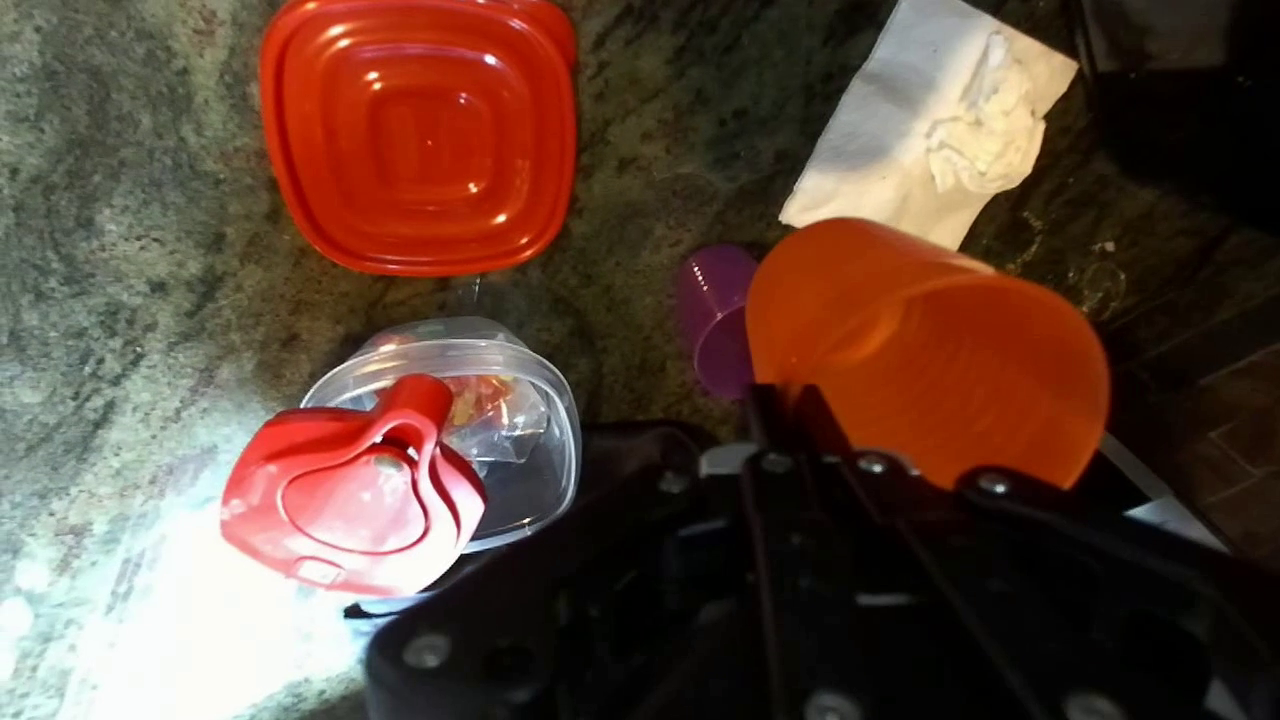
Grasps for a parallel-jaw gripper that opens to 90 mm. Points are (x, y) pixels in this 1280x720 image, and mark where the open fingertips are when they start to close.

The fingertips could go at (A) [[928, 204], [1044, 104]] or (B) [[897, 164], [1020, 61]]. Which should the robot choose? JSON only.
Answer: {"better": "A", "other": "slips"}

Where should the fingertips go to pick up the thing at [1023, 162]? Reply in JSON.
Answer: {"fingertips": [[927, 197], [1044, 95]]}

